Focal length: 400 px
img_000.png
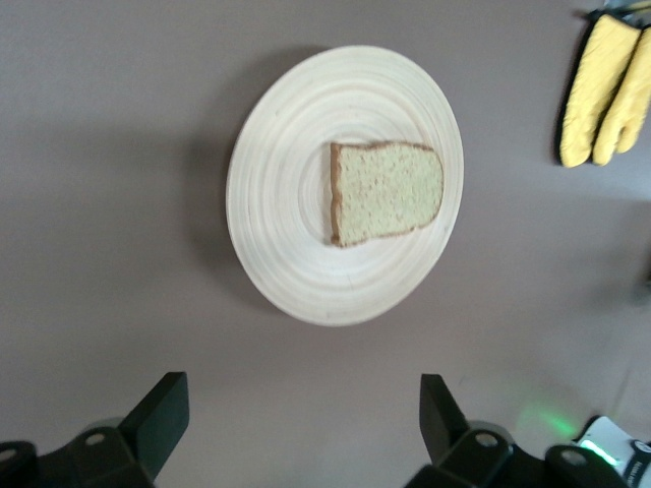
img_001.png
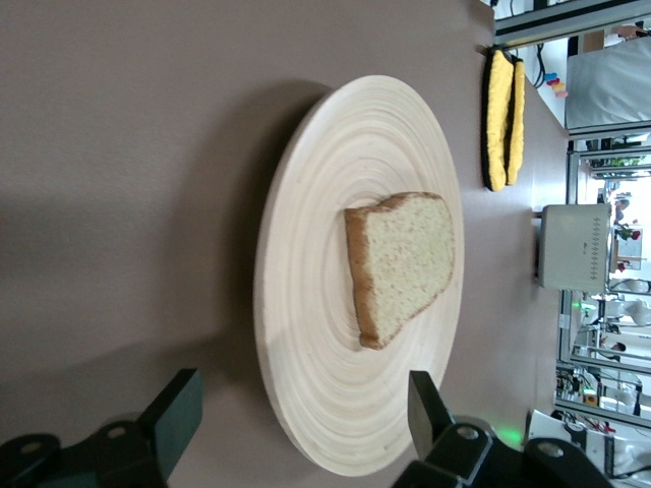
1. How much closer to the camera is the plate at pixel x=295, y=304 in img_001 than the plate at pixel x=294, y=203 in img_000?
17.9 cm
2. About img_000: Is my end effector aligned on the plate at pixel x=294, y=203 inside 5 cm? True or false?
False
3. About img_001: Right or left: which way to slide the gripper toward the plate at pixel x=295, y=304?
Left
